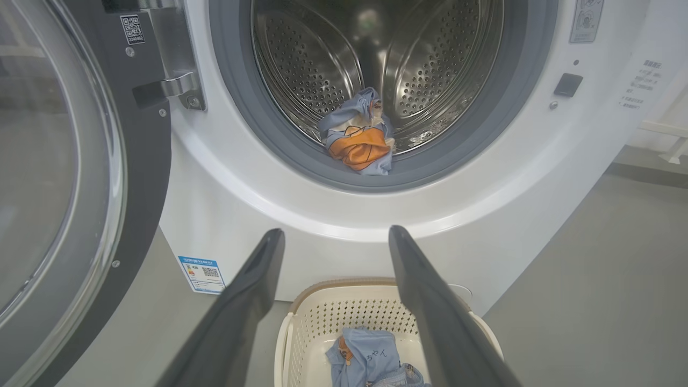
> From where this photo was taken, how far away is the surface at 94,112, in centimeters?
20.5 centimeters
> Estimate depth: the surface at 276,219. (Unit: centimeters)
38.3 centimeters
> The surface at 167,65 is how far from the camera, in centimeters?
27.0 centimeters
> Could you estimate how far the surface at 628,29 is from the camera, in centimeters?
23.1 centimeters
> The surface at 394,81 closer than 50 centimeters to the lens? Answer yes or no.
No
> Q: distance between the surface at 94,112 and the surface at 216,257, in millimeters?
287 millimeters
